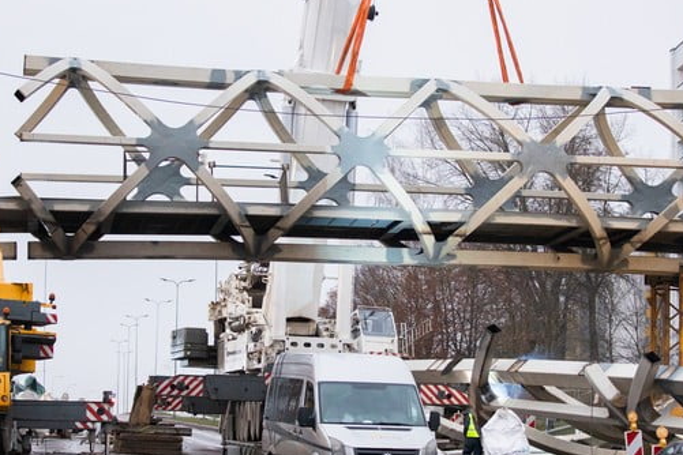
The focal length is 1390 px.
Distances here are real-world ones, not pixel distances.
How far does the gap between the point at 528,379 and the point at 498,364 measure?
1.74 metres

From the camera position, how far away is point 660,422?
23832 millimetres

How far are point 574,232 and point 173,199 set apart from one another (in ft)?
30.9

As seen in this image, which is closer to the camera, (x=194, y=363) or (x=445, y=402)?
(x=445, y=402)

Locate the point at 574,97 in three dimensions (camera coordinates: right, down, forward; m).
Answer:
(5.32, -2.97, 31.66)

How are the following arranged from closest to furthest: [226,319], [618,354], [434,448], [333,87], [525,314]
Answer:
[434,448] → [333,87] → [226,319] → [525,314] → [618,354]

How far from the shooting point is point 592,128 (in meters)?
54.8

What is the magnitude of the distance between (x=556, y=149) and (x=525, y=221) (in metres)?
1.84

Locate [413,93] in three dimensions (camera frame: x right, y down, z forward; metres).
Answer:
(1.62, -3.01, 31.12)

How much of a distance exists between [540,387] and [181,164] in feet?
29.6

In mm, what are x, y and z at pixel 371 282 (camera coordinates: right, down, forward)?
(1455, 2676, 67426)

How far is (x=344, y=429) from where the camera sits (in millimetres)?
21352

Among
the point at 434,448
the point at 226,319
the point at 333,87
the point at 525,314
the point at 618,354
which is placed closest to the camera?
the point at 434,448

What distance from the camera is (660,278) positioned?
35307 millimetres

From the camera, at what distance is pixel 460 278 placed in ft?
204

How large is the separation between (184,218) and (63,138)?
3492mm

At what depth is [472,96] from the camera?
31.0m

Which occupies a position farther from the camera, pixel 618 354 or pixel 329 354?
pixel 618 354

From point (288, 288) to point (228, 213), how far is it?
137 inches

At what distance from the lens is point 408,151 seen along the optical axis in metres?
29.9

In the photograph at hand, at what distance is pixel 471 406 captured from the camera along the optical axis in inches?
1169

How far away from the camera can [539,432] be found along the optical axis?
93.6 ft

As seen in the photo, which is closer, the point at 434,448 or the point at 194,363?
the point at 434,448
